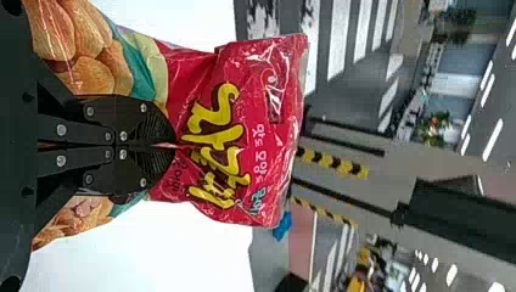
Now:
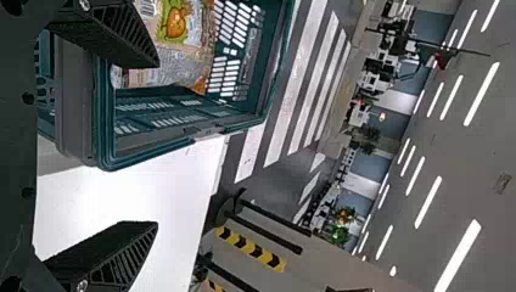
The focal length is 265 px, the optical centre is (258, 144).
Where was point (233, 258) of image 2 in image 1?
[312, 174]
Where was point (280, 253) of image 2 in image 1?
[360, 159]
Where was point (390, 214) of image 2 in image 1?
[496, 108]
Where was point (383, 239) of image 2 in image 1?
[491, 137]
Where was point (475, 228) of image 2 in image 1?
out of view
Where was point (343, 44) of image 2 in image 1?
out of view
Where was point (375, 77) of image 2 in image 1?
out of view
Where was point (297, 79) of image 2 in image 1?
out of view
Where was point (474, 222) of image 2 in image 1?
out of view
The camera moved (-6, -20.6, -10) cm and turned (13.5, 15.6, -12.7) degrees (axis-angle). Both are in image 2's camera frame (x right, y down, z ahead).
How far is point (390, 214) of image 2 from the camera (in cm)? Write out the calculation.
Same point in image 1: (496, 108)
Lens distortion: small
With the camera's turn undone = (496, 108) rotated by (-13.5, -15.6, 12.7) degrees = (387, 209)
Parallax in y = 209 - 214 = -5 px, too small to triangulate
Depth by eye ≈ 895.7 cm
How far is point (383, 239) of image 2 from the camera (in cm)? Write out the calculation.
Same point in image 1: (491, 137)
Lens distortion: small
With the camera's turn undone = (491, 137) rotated by (-13.5, -15.6, 12.7) degrees = (382, 234)
Parallax in y = 234 - 239 = -5 px, too small to triangulate
Depth by eye ≈ 836.8 cm
